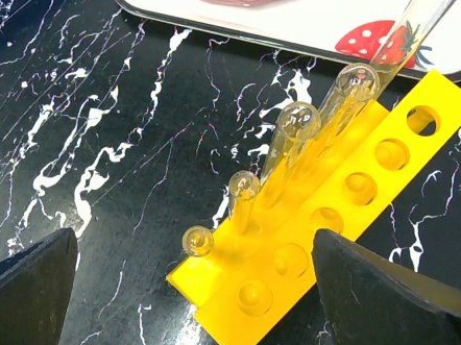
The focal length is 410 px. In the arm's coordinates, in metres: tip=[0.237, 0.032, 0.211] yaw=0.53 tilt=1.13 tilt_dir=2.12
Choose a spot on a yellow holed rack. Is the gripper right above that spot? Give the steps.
Yellow holed rack: at (250, 273)
Spot straight below the gripper: (209, 267)
Gap right in the image ≈ 0.028 m
Gap up in the image ≈ -0.008 m
Image right, in the arm's axes = (cos(yaw), sin(yaw)) = (cos(0.53), sin(0.53)) = (0.863, 0.506)
Image up, in the arm's axes = (-sin(yaw), cos(yaw)) = (-0.506, 0.863)
Move = gap right × image right + gap up × image up = 0.028 × (0.863, 0.506) + (-0.008) × (-0.506, 0.863) = (0.028, 0.007) m
Goal = tip + move = (0.237, 0.032) + (0.028, 0.007) = (0.265, 0.039) m
Length of the move = √(0.028² + 0.007²) = 0.029 m
Lined up (within 0.02 m)? 0.029 ≥ 0.02, so no
